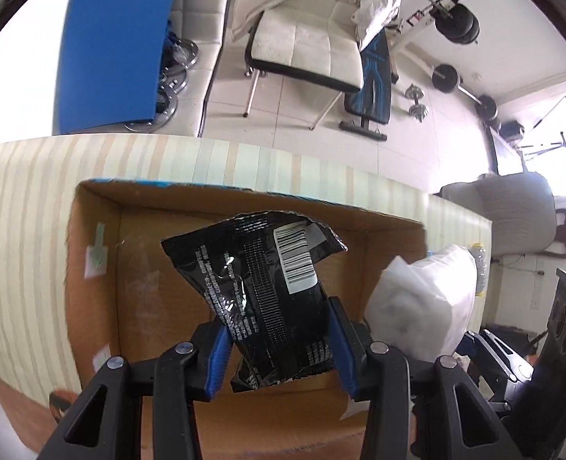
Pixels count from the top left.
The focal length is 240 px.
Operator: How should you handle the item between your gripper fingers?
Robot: Hold it gently but securely, since it looks like a soft, crinkly packet that could be crushed or slip.
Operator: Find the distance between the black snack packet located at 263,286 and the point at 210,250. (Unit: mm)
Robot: Around 30 mm.
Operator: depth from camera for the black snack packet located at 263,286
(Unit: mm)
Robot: Around 111 mm.
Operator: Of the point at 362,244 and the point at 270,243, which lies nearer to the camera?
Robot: The point at 270,243.
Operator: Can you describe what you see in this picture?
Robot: A two-fingered gripper is at a black packet with white printing over an open cardboard box on a striped table, with a white packet to the right and chairs and weights on the tiled floor behind.
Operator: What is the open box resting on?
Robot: A striped, light-coloured tabletop
